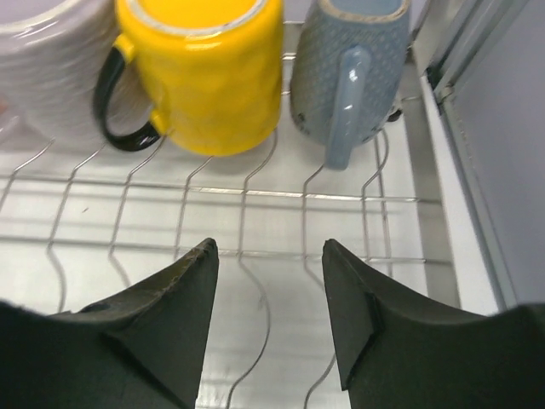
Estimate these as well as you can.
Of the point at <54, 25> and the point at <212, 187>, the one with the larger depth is the point at <212, 187>.
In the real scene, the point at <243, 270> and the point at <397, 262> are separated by 110mm, point to point.
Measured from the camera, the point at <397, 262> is 236mm away.
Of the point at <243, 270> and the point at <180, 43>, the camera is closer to the point at <180, 43>.
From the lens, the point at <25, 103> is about 178mm away.
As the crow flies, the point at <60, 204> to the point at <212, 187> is 117mm.
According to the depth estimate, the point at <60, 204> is 253mm from the camera.
